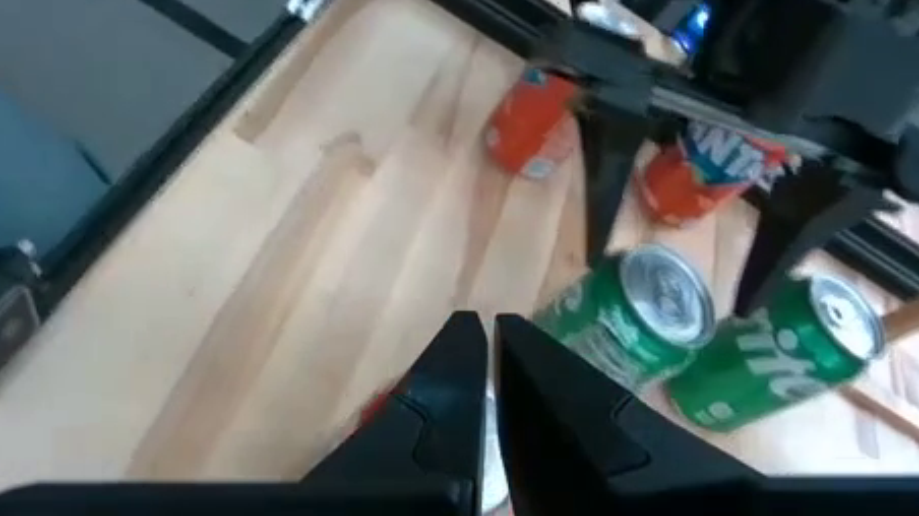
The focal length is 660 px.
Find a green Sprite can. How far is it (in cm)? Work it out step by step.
Position in the image: (779, 354)
Edges: (674, 403), (868, 306)
Size in pixels = √((868 − 674)² + (403 − 306)²) = 217 px
Actual size ≈ 12.7 cm
Distance from the camera = focal length × actual size ÷ size in pixels = 660 × 12.7 ÷ 217 = 38.6 cm
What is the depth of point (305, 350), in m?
0.351
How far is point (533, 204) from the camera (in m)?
0.487
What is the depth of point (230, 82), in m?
0.426
